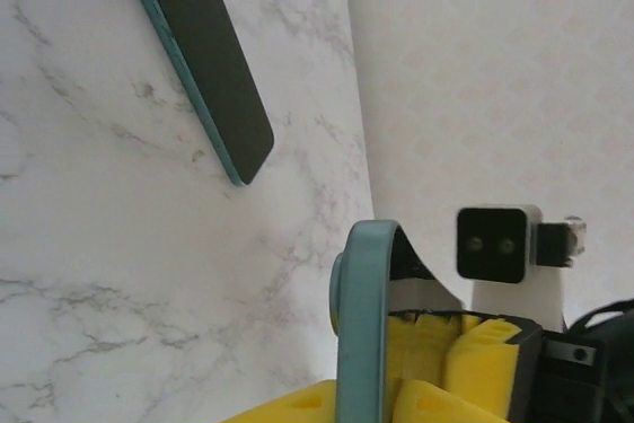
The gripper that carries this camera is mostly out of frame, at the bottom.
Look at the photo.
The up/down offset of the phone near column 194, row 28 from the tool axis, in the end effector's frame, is 69 mm up.
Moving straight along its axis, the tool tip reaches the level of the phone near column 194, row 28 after 216 mm.
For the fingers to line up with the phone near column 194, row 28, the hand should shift 100 mm left.
